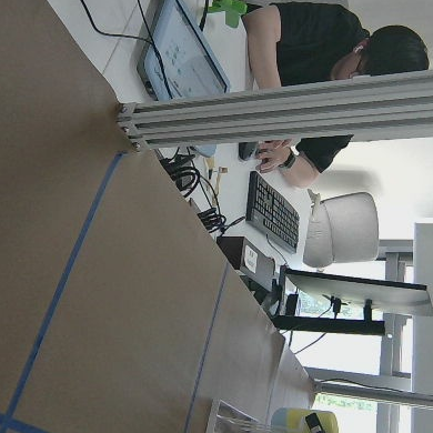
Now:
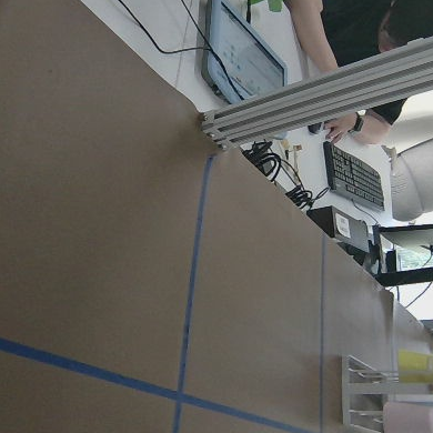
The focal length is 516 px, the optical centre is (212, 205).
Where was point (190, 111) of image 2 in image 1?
[108, 98]
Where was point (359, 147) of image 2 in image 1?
[285, 185]
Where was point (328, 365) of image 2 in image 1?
[196, 407]
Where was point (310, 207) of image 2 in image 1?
[221, 233]
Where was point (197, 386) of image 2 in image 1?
[32, 411]
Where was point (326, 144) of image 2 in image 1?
[254, 174]
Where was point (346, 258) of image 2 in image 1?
[246, 293]
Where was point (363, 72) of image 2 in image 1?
[299, 102]
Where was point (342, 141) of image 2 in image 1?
[270, 174]
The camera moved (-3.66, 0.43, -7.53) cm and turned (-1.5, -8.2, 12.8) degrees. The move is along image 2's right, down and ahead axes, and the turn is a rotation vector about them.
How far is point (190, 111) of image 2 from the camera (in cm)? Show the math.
Same point in image 1: (108, 98)
Lens distortion: small
Corrected for the turn = (108, 98) rotated by (1.5, 8.2, -12.8) degrees = (160, 104)
Disparity in x = 160 - 190 = -30 px
Pixels from centre = 160 - 212 = -52 px
Depth = (focal length * move right - pixels from centre * move ahead) / disparity = (516 * (-3.66) - (-52) * (-7.53)) / (-30) = (-1888.56 - 391.56) / (-30) = -2280.12 / (-30) = 76.0 cm
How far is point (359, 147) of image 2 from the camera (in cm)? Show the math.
Same point in image 1: (285, 185)
Lens distortion: small
Corrected for the turn = (285, 185) rotated by (1.5, 8.2, -12.8) degrees = (354, 146)
Disparity in x = 354 - 359 = -5 px, too small to triangulate
Depth by eye ≈ 172.9 cm
